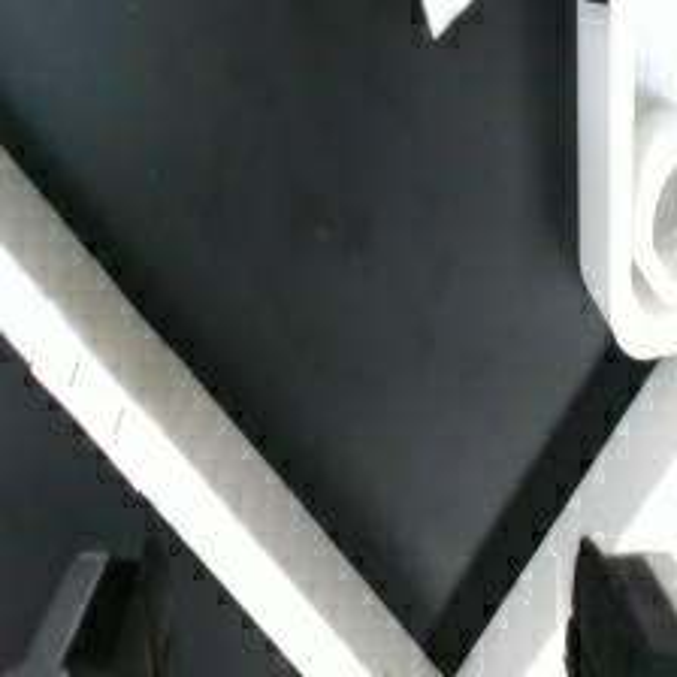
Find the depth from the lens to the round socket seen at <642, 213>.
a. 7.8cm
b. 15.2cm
b
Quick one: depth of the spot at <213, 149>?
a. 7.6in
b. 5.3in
a
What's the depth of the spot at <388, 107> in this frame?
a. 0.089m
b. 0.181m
b
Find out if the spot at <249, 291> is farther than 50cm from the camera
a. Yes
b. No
b
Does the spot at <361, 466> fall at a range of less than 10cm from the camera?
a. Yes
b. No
b
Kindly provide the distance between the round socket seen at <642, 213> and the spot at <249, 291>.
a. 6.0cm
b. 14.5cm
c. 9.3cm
b
